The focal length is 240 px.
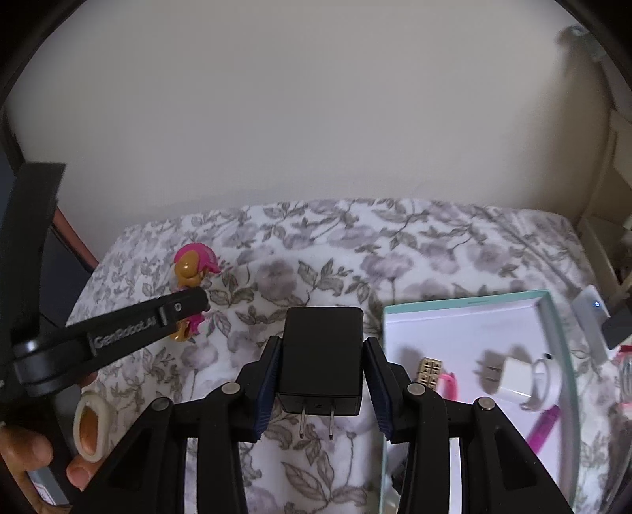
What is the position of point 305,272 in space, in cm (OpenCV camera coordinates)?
(-2.0, -0.9, 34.0)

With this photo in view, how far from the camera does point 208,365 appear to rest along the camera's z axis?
283 millimetres

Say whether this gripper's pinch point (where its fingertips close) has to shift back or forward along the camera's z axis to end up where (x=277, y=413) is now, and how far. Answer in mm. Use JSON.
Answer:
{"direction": "forward", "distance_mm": 104}

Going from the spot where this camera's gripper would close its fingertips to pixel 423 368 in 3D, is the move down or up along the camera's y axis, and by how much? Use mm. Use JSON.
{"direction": "down", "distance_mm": 44}

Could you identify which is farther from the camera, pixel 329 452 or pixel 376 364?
pixel 329 452

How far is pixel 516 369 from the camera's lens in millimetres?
172

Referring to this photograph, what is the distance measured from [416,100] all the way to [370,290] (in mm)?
293

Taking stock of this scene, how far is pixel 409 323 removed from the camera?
0.858 feet

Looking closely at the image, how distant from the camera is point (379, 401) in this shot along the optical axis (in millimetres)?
81

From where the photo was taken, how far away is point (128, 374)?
0.956ft

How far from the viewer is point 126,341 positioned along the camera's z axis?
70 mm

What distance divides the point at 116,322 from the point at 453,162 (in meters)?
0.452

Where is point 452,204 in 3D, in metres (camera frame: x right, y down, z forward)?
(0.229, -0.130, 0.364)

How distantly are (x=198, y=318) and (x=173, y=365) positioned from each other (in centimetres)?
19.9

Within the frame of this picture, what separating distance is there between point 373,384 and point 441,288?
0.232 m

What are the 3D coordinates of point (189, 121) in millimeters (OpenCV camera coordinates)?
(-258, -310, 353)

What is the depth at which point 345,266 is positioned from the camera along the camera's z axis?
33.2 centimetres

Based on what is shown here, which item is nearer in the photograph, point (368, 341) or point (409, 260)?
point (368, 341)

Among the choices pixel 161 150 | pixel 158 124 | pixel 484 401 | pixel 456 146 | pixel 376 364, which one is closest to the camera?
pixel 484 401

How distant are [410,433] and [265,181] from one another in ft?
1.540

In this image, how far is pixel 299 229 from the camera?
0.403 metres

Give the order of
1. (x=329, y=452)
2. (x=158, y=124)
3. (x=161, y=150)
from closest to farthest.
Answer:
(x=329, y=452), (x=158, y=124), (x=161, y=150)

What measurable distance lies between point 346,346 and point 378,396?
0.100 ft

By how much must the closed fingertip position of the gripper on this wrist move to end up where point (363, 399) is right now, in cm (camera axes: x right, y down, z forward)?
(4.4, 8.7, 9.6)

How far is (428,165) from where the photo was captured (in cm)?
34.8

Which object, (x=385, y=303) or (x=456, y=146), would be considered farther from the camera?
(x=456, y=146)

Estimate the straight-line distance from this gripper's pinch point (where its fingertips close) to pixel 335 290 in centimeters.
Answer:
18.5
